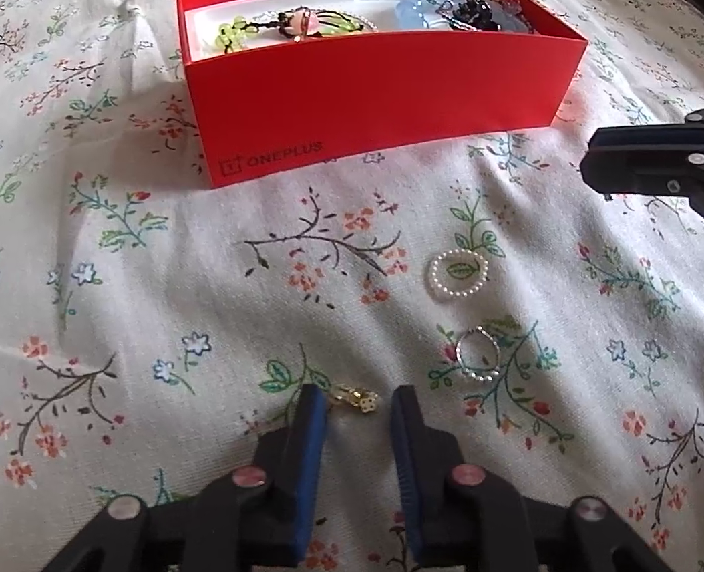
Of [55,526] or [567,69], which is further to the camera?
[567,69]

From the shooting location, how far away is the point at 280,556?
6.2 cm

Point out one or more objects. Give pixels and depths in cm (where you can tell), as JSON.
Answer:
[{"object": "silvery ring", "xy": [477, 354]}, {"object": "gold trinket", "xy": [354, 397], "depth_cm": 11.7}, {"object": "white pearl ring", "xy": [457, 274]}]

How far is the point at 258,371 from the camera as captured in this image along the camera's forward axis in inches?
4.66

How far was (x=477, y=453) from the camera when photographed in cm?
11.0

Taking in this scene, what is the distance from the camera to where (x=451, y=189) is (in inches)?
6.24

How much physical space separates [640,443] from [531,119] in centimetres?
16.0

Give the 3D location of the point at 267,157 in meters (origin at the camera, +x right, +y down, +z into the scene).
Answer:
(-0.033, -0.050, 0.151)

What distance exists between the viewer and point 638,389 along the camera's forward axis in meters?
0.122

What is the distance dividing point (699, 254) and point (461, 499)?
18.5 centimetres

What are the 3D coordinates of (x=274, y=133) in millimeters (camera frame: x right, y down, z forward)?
(-29, -56, 143)

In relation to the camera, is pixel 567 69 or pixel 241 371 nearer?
pixel 241 371

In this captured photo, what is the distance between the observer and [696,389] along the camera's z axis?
11.9 centimetres

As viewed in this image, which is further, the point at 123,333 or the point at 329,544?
the point at 123,333

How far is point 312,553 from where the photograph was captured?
9.3cm

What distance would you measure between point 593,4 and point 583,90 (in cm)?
24.9

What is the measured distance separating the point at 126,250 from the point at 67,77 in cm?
16.1

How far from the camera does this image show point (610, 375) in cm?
12.6
